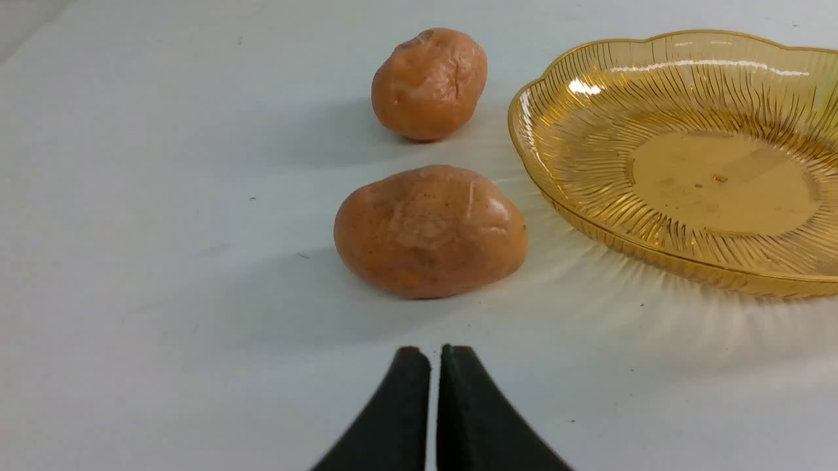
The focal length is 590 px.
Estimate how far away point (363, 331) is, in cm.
27.8
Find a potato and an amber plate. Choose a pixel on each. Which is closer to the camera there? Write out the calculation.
Potato: pixel (429, 224), depth ≈ 25.2 cm
Amber plate: pixel (673, 126), depth ≈ 37.7 cm
Depths: 25.2 < 37.7
Closer: potato
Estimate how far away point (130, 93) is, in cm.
45.2
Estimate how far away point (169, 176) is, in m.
0.373
